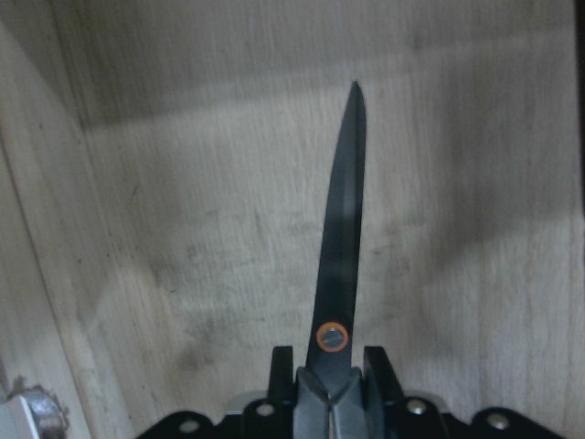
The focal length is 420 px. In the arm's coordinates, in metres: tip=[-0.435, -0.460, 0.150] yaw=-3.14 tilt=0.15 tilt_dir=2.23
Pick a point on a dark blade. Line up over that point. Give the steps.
Dark blade: pixel (340, 247)
Spot straight below the gripper: (327, 372)
Offset right in the picture ~ 0.002 m
Offset up in the picture ~ 0.052 m
Picture right, in the arm's axes = (cos(yaw), sin(yaw)) = (cos(-3.14), sin(-3.14)) = (-1.000, -0.002)
Picture up, in the arm's axes = (-sin(yaw), cos(yaw)) = (0.002, -1.000)
Move = offset right * picture right + offset up * picture up = 0.002 * (-1.000, -0.002) + 0.052 * (0.002, -1.000) = (-0.002, -0.052) m
New position = tip + move = (-0.435, -0.460) + (-0.002, -0.052) = (-0.437, -0.512) m
Length of the move = sqrt((-0.002)**2 + (-0.052)**2) = 0.052 m
Already lined up (within 0.02 m)? 0.052 >= 0.02, so no
